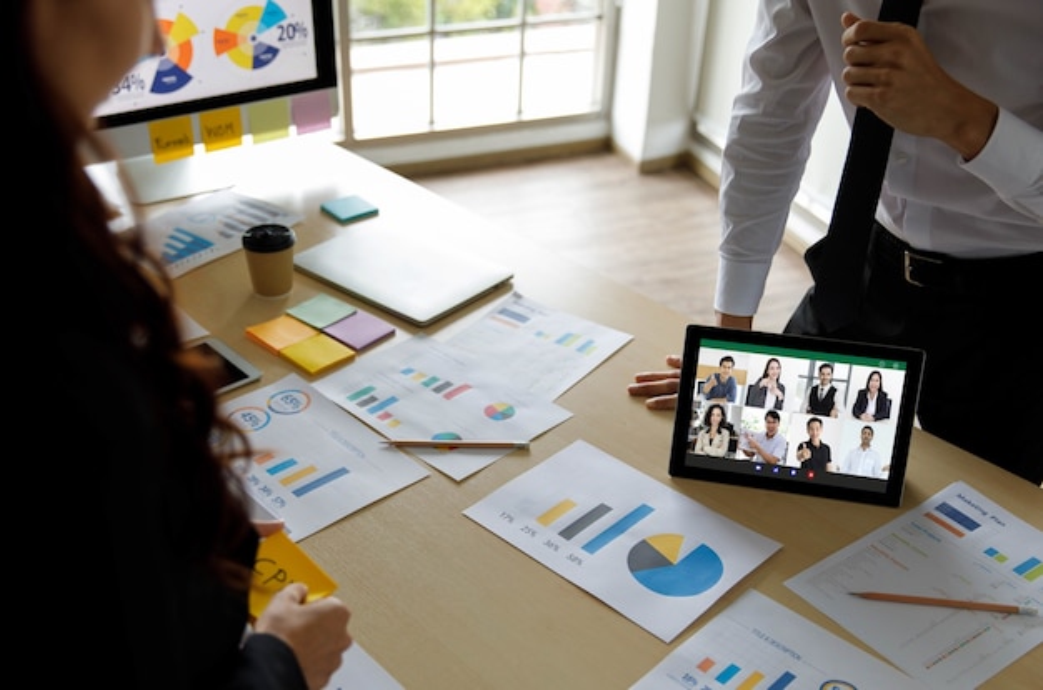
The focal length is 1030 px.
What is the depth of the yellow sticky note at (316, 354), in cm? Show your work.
Edges: (278, 351), (355, 356)
True size parallel to the image plane ≈ 11.1 cm
Apparent size = √((355 - 278)² + (356 - 351)²) = 77 px
Distance = focal length · true size / apparent size = 1030 · 11.1 / 77 = 148.5 cm
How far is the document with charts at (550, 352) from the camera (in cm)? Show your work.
Edges: (445, 341), (633, 338)
True size parallel to the image plane ≈ 28.3 cm
Apparent size = √((633 - 445)² + (341 - 338)²) = 188 px
Distance = focal length · true size / apparent size = 1030 · 28.3 / 188 = 155.0 cm
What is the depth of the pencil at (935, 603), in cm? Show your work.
Edges: (848, 594), (1039, 612)
True size parallel to the image plane ≈ 21.0 cm
Apparent size = √((1039 - 848)² + (612 - 594)²) = 192 px
Distance = focal length · true size / apparent size = 1030 · 21.0 / 192 = 112.7 cm
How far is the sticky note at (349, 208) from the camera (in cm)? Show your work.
Edges: (320, 205), (378, 212)
True size parallel to the image plane ≈ 10.6 cm
Apparent size = √((378 - 320)² + (212 - 205)²) = 58 px
Distance = focal length · true size / apparent size = 1030 · 10.6 / 58 = 188.2 cm
